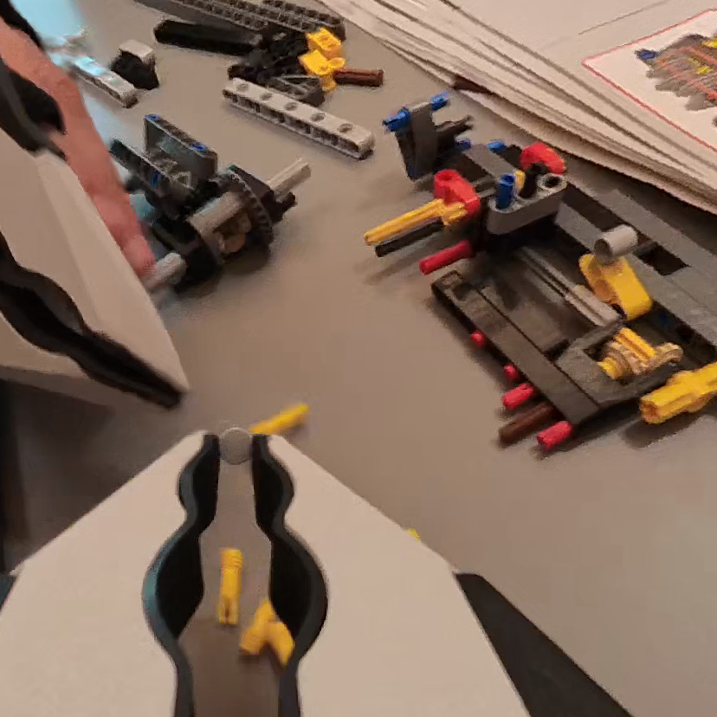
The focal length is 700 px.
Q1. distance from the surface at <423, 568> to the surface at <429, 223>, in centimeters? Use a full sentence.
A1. From the surface at <423, 568> to the surface at <429, 223> it is 16.9 centimeters.

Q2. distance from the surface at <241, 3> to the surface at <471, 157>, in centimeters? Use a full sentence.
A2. From the surface at <241, 3> to the surface at <471, 157> it is 17.8 centimeters.

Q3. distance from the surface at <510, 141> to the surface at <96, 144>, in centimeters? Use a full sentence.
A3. From the surface at <510, 141> to the surface at <96, 144> it is 15.1 centimeters.

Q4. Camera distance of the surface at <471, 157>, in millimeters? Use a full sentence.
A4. The range from the camera to the surface at <471, 157> is 272 millimeters.

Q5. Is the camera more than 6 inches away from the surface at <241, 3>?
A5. yes

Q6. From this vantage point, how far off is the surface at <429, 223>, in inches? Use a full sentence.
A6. In camera coordinates, the surface at <429, 223> has a depth of 9.8 inches.

